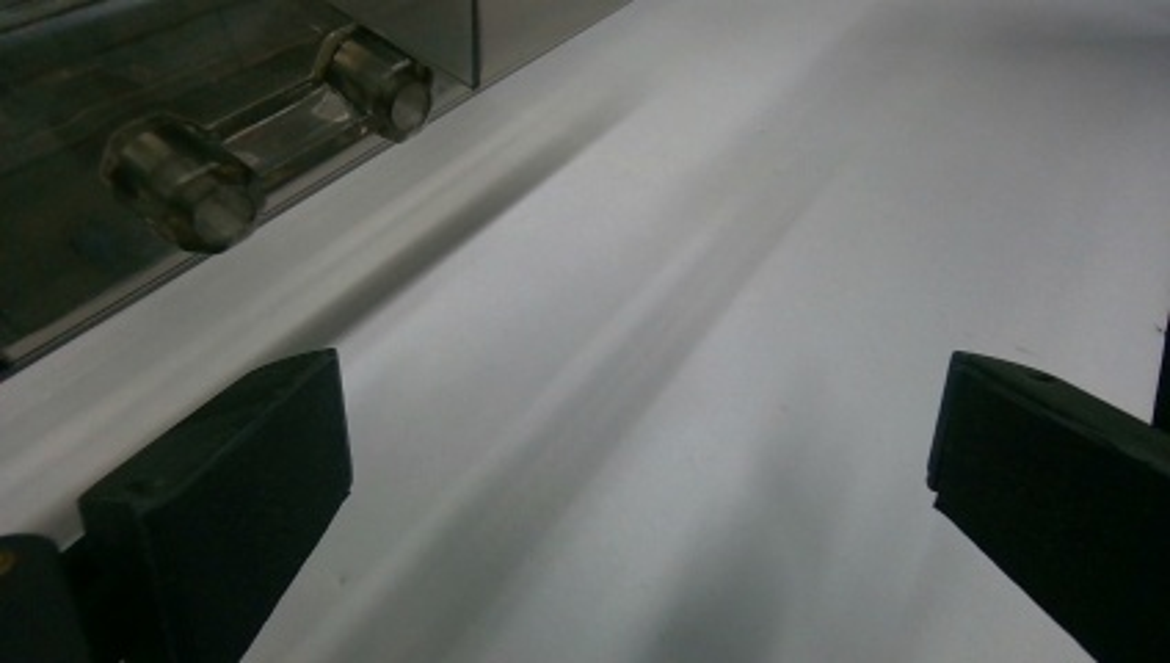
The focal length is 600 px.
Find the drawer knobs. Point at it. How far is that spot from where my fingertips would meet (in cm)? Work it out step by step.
Where the fingertips would meet: pixel (639, 365), depth ~ 11.2 cm
Drawer knobs: pixel (186, 180), depth ~ 5.7 cm
Forward = object depth - fingertip depth = 5.7 - 11.2 = -5.5 cm
Right of the fingertips ~ -4.9 cm
Down from the fingertips ~ -2.1 cm
Straight-line distance = sqrt(forward**2 + right**2 + down**2) = sqrt((-5.5)**2 + (-4.9)**2 + (-2.1)**2) = 7.7 cm
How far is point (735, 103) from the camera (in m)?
0.224
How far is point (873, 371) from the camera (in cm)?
15.4
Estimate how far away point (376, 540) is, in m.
0.121
